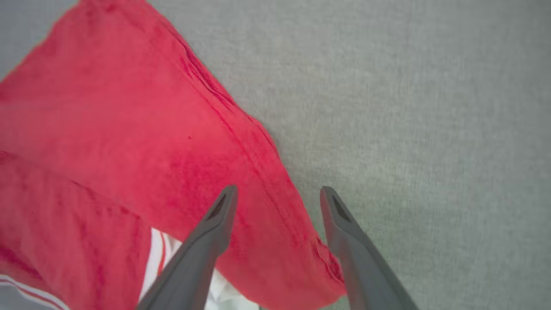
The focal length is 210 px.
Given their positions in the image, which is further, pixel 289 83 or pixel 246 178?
pixel 289 83

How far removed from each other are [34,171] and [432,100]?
1.071 feet

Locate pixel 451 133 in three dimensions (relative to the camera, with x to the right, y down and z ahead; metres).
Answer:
(0.127, -0.015, 0.152)

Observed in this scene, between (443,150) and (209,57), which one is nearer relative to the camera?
(443,150)

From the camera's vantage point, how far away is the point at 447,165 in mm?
148

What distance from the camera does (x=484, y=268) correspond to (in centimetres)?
13.3

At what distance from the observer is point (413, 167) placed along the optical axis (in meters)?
0.149

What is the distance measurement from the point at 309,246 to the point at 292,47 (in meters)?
0.152

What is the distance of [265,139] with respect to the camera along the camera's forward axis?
154mm

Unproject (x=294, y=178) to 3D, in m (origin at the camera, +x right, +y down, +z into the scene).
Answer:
(0.014, 0.017, 0.153)

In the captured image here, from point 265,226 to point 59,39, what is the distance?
25.9 centimetres

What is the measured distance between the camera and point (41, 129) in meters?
0.170

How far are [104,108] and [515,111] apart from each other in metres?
0.321

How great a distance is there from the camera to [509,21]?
174 millimetres

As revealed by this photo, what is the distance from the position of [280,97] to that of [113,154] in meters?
0.135

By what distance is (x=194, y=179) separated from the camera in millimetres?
153

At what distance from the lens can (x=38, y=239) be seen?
161mm

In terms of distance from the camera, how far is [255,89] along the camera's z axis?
0.170 m

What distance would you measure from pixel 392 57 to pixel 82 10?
28.7 centimetres

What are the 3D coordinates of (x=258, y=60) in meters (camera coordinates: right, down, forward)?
(-0.014, -0.077, 0.175)
